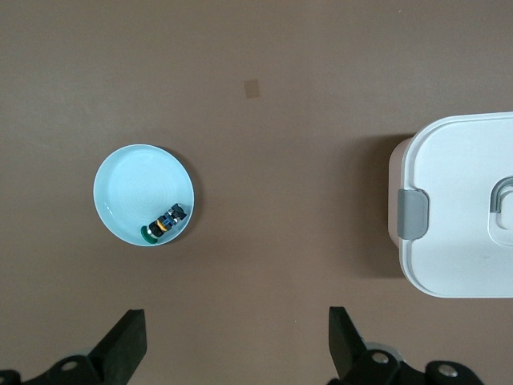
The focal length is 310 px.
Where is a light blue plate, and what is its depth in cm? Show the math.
Location: (139, 180)
Opposite edges: (106, 158), (180, 232)
Span in pixels = sqrt((180 - 106)^2 + (232 - 158)^2) = 105 px
Real span: about 18.4 cm
Depth = focal length * real span / span in pixels = 310 * 18.4 / 105 = 54.3 cm
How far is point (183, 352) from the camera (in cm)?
61.3
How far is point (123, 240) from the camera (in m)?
0.561
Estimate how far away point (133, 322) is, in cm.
13.6
